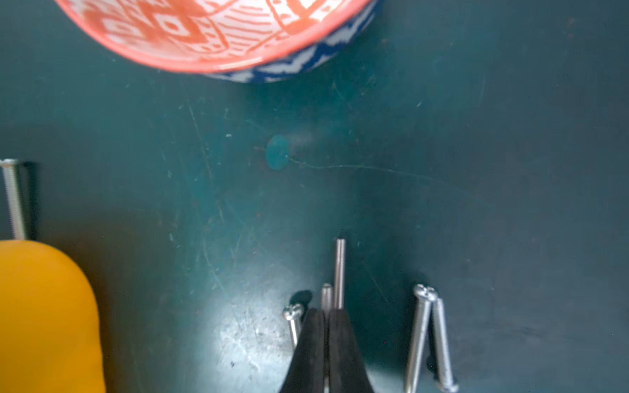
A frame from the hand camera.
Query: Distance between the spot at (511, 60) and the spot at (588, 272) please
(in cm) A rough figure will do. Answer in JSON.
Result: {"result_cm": 9}
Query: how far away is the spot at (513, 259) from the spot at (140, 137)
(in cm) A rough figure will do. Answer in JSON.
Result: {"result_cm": 18}
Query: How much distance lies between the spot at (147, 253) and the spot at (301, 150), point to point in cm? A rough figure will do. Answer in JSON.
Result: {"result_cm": 9}
